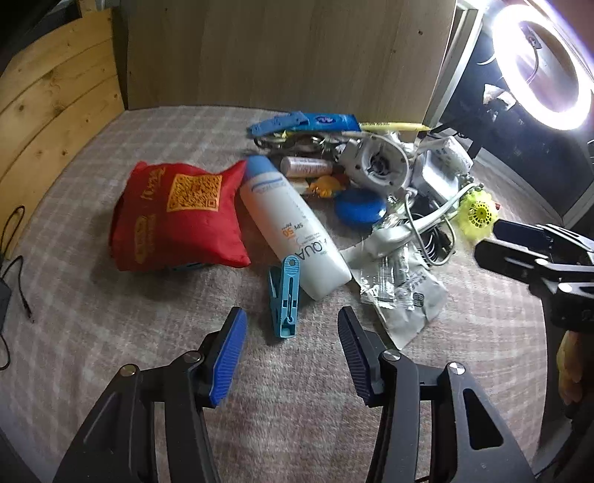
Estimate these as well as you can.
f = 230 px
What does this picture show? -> It shows a robot gripper above a cloth-covered table holding a red packet, a white bottle, a blue clothes peg and a pile of assorted small objects.
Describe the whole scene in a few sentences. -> A robot gripper with blue-tipped fingers reaches over a table covered in a grey checked cloth. On the cloth are a red packet, a white bottle with a blue cap, a blue clothes peg, and a jumbled pile of small items including cables, packets and a spiky yellow ball. Another dark gripper or robot arm is at the right, and a glowing ring light shines in the top right corner.
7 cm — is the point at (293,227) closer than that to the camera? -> No.
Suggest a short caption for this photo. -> Robot gripper over a cluttered table
